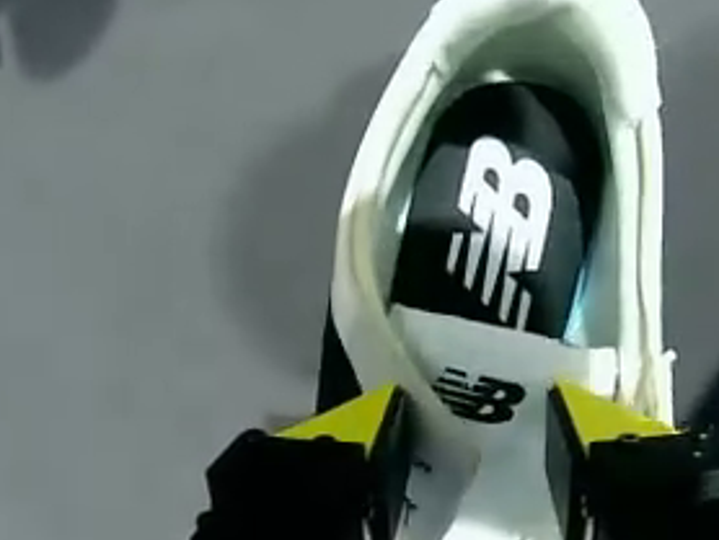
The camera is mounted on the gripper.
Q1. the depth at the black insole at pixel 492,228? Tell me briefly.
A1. 16.2 centimeters.

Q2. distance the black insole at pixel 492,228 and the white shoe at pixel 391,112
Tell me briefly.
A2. Roughly 5.7 centimeters.

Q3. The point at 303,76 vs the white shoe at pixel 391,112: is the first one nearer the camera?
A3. no

